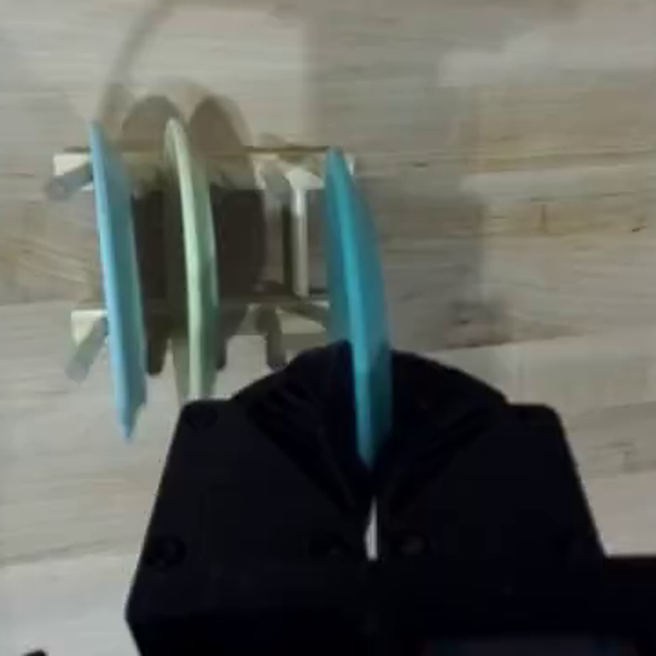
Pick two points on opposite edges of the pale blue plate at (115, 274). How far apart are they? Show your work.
Physical span ~ 9.7 cm
Edges: (108, 141), (134, 426)
Apparent span = sqrt((134 - 108)**2 + (426 - 141)**2) = 286 px
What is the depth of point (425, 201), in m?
0.326
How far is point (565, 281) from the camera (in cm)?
35.3
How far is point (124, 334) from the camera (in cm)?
21.0
